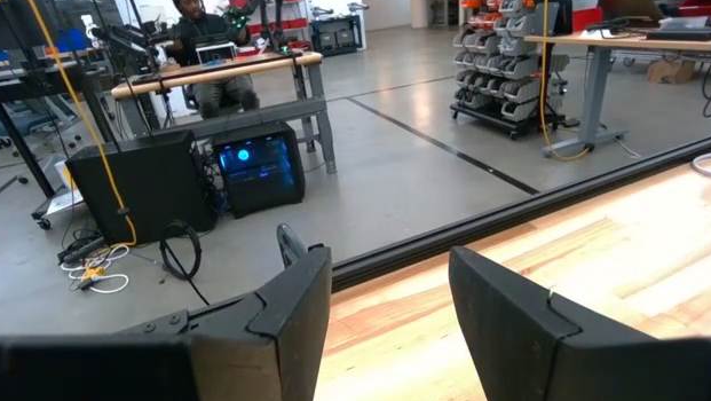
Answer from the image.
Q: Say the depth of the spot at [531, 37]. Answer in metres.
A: Approximately 2.35 metres.
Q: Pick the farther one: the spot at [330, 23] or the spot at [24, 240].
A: The more distant is the spot at [330, 23].
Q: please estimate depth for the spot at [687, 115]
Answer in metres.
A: I'd estimate 2.84 metres.
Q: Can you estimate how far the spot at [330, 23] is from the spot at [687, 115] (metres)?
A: Around 4.49 metres.
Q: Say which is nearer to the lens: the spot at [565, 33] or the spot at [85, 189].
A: The spot at [85, 189] sits closer.
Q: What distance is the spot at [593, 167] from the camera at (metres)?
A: About 2.30 metres.
